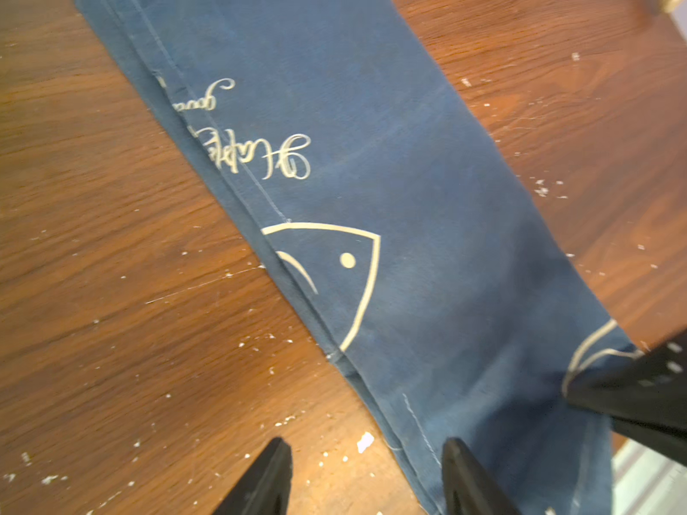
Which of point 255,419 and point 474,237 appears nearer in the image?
point 255,419

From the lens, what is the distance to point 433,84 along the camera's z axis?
277 mm

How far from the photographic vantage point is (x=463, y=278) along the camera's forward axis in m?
0.24

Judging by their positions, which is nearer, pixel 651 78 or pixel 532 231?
pixel 532 231

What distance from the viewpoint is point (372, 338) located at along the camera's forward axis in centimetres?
21.5

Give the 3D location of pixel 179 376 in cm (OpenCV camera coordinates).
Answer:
(-10.5, 7.2, 19.3)

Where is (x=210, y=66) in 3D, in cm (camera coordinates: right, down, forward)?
(-10.3, -14.0, 23.5)

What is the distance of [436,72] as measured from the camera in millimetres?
280

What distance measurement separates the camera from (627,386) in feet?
0.51

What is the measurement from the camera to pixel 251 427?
7.63 inches

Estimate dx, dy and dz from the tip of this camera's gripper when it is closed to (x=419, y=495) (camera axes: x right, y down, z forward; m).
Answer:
(0.050, 0.111, 0.111)

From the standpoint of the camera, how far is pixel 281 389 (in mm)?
202

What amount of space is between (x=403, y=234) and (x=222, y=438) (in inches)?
7.33

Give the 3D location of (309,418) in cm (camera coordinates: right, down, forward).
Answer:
(-2.3, 10.5, 20.1)

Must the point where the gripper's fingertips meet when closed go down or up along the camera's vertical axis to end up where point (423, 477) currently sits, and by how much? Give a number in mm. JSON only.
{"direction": "down", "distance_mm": 100}

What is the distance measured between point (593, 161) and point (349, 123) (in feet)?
0.90

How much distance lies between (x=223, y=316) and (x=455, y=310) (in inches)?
6.92

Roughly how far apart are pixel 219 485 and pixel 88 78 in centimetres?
27.5

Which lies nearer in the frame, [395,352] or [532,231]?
[395,352]

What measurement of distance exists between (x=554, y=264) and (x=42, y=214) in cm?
39.7

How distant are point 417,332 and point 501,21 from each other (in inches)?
13.39

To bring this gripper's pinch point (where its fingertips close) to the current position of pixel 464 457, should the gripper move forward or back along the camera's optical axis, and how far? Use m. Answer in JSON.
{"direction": "back", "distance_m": 0.018}

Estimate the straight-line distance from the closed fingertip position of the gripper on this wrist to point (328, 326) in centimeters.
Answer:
11.8

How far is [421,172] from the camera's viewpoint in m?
0.25

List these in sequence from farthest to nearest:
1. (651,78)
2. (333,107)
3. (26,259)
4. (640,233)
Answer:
(651,78) → (640,233) → (333,107) → (26,259)

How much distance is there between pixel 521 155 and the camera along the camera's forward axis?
0.28m

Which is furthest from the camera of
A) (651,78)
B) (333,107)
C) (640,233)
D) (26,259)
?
(651,78)
